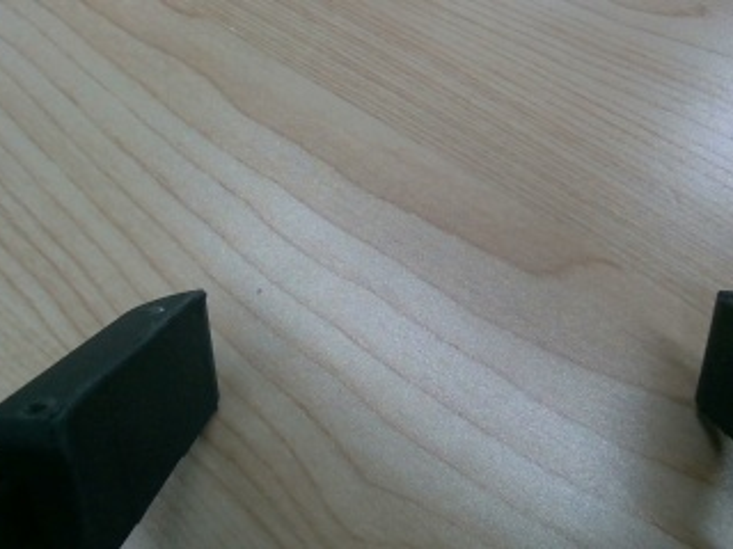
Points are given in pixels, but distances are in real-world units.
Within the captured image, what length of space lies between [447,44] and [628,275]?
0.095 metres

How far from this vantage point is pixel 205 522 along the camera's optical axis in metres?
0.107

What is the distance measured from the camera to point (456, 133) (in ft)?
0.477

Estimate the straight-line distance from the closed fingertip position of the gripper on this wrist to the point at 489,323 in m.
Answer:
0.014

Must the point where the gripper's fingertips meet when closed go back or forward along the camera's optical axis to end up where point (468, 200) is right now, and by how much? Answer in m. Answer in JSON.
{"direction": "forward", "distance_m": 0.024}

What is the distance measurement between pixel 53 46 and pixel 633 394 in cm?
20.9

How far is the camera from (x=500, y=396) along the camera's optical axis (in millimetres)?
111

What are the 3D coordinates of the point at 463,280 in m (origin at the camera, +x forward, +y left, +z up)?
(0.125, -0.025, -0.001)

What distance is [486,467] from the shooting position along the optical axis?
0.105m

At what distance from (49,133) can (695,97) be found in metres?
0.198

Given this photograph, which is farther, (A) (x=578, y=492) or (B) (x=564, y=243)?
(B) (x=564, y=243)

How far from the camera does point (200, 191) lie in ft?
0.478

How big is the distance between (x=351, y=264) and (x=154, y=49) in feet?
0.357

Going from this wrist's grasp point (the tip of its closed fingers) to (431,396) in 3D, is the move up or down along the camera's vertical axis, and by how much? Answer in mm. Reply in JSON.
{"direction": "down", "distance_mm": 22}

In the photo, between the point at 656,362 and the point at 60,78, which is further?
the point at 60,78

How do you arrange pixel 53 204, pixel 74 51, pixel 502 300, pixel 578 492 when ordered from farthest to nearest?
pixel 74 51 → pixel 53 204 → pixel 502 300 → pixel 578 492

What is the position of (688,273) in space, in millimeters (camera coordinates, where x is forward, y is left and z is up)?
(119, -82, 0)

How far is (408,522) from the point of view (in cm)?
10.2

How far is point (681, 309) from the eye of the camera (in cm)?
11.5

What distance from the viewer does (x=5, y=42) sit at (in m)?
0.183

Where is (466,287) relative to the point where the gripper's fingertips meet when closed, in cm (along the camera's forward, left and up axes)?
(1.3, -0.6, 0.3)

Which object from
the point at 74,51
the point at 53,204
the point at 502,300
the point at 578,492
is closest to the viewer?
the point at 578,492

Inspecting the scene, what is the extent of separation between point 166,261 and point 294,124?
0.179 feet

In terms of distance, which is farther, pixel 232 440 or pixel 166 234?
pixel 166 234

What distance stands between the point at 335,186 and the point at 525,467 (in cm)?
8.7

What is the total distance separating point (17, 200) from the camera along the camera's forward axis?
0.151 meters

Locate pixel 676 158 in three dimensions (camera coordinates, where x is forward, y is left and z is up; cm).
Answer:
(13.3, -8.8, 3.3)
